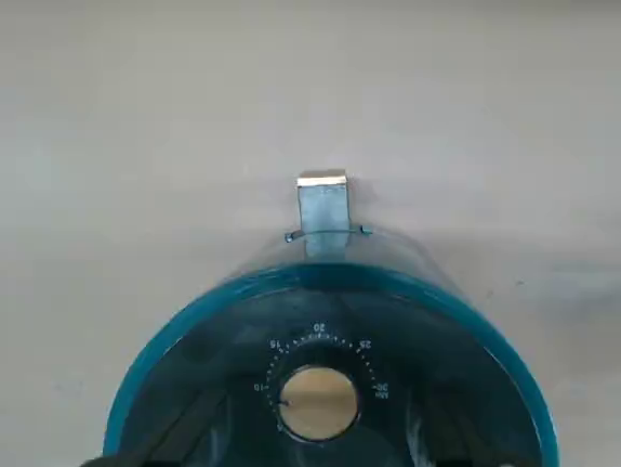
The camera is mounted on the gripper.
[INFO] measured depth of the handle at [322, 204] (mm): 295
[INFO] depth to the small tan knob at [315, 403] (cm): 16
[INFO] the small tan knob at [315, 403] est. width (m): 0.03
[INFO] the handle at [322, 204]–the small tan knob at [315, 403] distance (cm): 17
